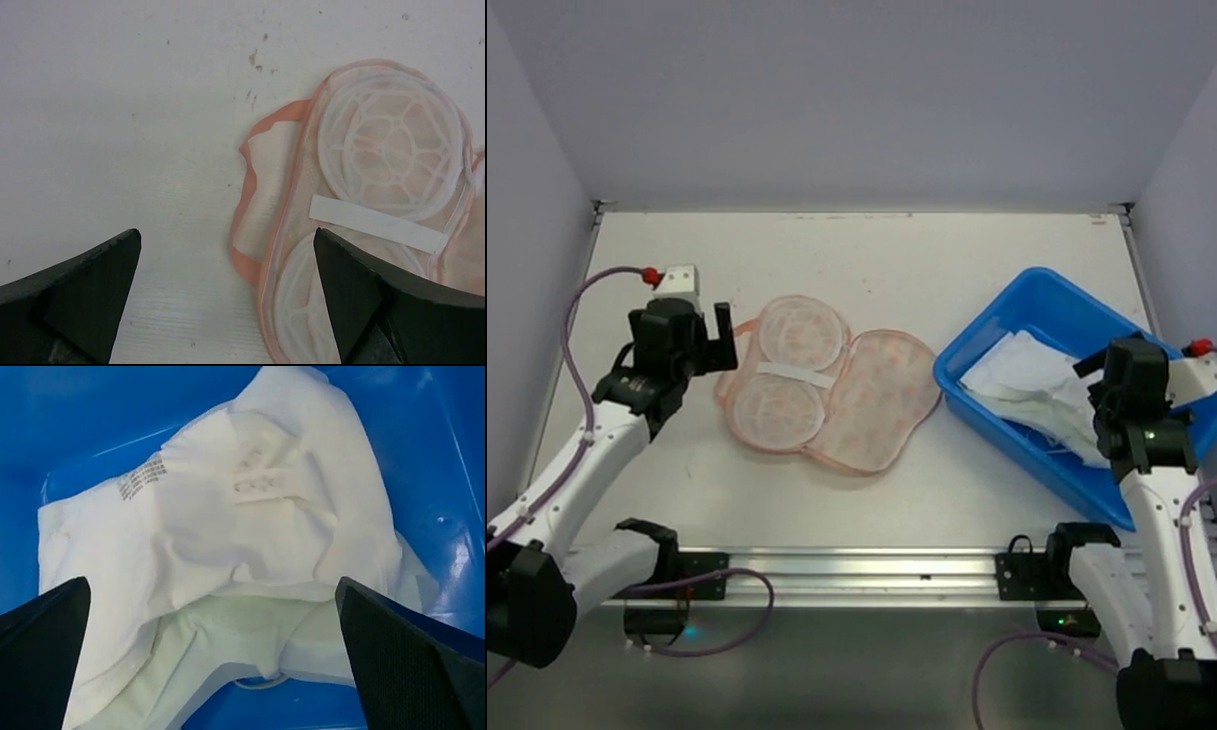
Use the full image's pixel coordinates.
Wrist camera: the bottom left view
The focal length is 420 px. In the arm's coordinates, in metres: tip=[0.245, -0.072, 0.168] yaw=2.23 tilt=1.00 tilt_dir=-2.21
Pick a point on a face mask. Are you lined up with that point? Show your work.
Face mask: pixel (216, 511)
Spot straight below the gripper: (284, 569)
Offset right in the picture ≈ -0.041 m
Offset up in the picture ≈ 0.035 m
Picture right, in the arm's axes = (cos(yaw), sin(yaw)) = (cos(2.23), sin(2.23)) = (-0.612, 0.790)
Picture up, in the arm's axes = (-sin(yaw), cos(yaw)) = (-0.790, -0.612)
Move = offset right × picture right + offset up × picture up = -0.041 × (-0.612, 0.790) + 0.035 × (-0.790, -0.612) = (-0.003, -0.054) m
Target = tip + move = (0.245, -0.072) + (-0.003, -0.054) = (0.242, -0.126) m
Length of the move = √((-0.003)² + (-0.054)²) = 0.054 m
Lined up (within 0.02 m)? 0.054 ≥ 0.02, so no
